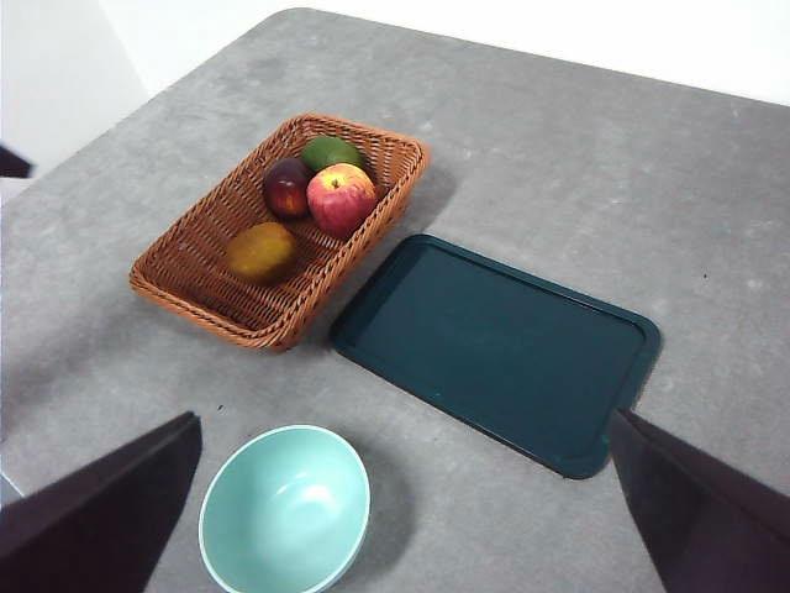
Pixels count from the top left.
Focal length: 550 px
How far forward is the red apple at (341, 194), measured from the fingertips along where the gripper points? No need to be exact. Tell me briefly.
=> Roughly 44 centimeters ahead of the tips.
Does the red apple at (341, 194) lie left or right of the jaws? Answer in a sentence.
=> For the red apple at (341, 194), it's left.
